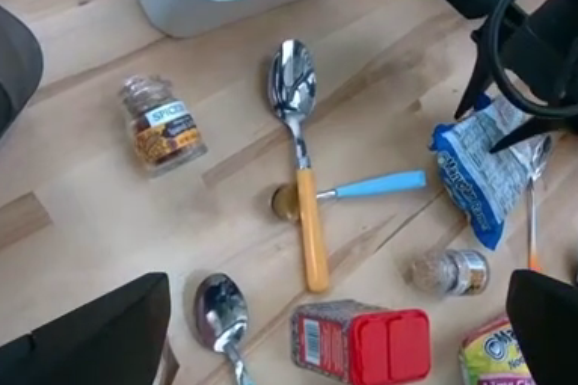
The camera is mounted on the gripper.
[request] How far apart are the fingertips and the small jar at 163,132? Reply in plain English.
[reply] 212 millimeters, roughly.
